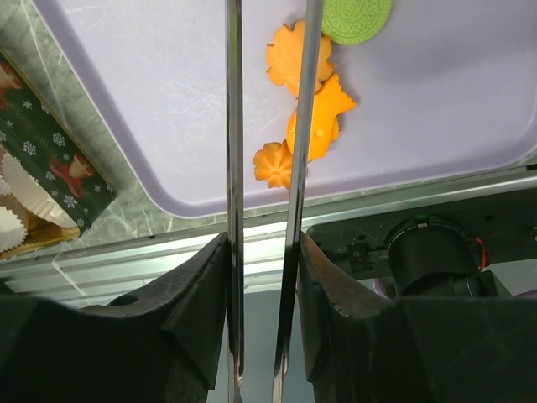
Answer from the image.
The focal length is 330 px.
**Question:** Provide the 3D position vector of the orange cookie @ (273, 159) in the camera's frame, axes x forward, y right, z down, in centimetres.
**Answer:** (25.5, -0.2, -3.1)

